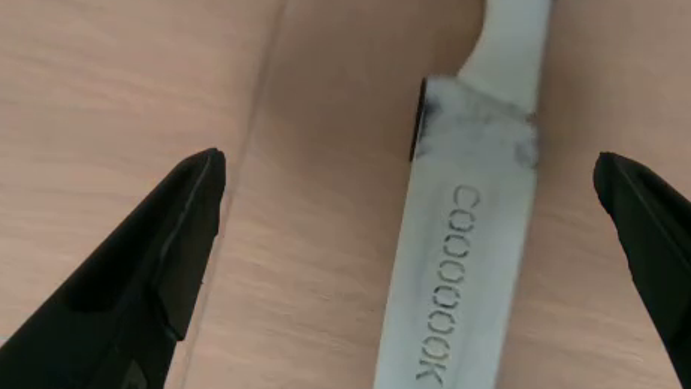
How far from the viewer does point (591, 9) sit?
0.163 meters

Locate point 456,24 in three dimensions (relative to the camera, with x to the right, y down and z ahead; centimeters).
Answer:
(4.0, -6.1, 17.0)

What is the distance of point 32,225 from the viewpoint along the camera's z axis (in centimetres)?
19.1

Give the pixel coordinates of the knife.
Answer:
(470,282)

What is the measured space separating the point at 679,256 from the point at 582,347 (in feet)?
0.310

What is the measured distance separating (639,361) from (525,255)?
55 millimetres

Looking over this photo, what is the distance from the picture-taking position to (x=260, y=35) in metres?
0.176

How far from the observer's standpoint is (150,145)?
18.5cm

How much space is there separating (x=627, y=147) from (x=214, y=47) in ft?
0.497

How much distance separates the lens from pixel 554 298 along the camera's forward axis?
0.169 m

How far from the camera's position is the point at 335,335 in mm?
178

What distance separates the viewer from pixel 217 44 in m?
0.178

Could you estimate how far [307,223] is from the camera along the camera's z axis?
7.05 inches

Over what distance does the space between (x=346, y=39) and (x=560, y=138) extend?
0.083 metres

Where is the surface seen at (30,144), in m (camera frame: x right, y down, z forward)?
(-0.118, -0.019, 0.190)
